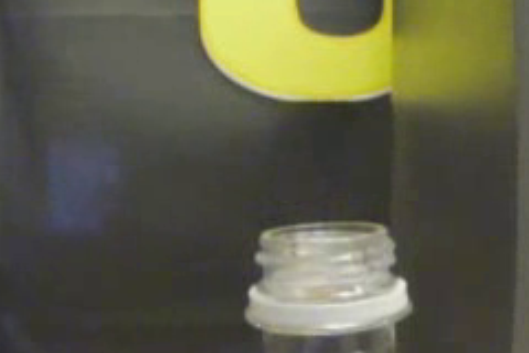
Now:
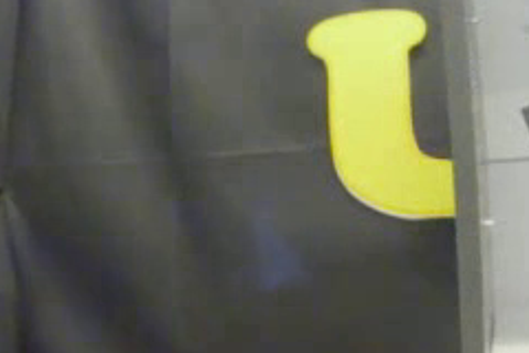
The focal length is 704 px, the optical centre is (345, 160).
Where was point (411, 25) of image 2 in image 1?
out of view
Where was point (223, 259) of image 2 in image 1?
[49, 141]
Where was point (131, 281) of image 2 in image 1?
out of view
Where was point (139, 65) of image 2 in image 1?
out of view
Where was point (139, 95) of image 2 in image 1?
out of view
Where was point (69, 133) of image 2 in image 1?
out of view
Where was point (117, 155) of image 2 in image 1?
out of view
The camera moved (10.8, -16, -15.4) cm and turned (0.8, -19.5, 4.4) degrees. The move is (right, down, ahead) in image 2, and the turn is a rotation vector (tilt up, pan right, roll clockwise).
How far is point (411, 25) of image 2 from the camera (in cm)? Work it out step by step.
In image 1: out of view, so can't triangulate
Depth by eye ~ 96.7 cm
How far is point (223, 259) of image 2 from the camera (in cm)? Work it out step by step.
In image 1: (49, 141)
Lens distortion: too large to triangulate
Depth by eye ~ 99.9 cm
